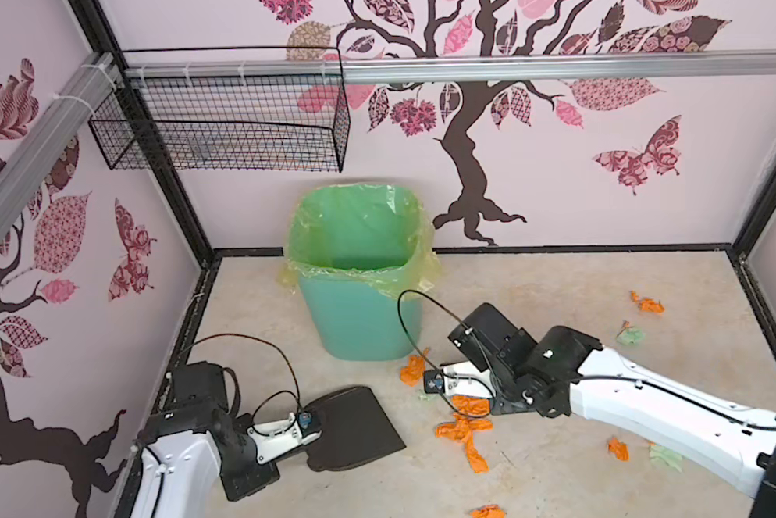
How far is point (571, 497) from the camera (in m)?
0.90
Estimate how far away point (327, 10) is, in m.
0.88
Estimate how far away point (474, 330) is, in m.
0.63
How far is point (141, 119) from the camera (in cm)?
97.7
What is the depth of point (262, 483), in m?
0.74
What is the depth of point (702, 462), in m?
0.51
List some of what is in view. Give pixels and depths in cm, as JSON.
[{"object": "black wire basket", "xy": [300, 123], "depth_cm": 81.9}]
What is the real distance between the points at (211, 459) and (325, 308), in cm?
42.1
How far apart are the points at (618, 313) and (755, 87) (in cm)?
47.3
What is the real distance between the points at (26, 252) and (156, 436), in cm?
37.5
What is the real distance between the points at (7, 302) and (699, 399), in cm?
81.9
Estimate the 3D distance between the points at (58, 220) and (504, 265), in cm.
79.0
